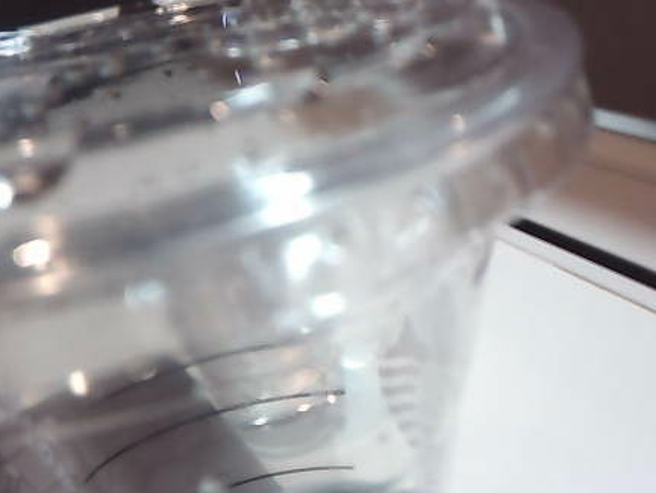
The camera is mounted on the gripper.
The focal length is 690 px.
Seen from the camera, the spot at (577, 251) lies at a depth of 41.5 centimeters.
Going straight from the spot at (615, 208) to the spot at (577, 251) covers 5.3 centimeters.
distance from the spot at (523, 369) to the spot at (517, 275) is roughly 8.1 centimeters
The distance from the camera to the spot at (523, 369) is 33.6 centimeters.
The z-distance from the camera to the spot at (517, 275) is 40.4 centimeters.
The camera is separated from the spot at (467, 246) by 42.8 centimeters.
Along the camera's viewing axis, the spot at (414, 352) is 35.5 centimeters out.
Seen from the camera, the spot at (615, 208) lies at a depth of 44.7 centimeters.
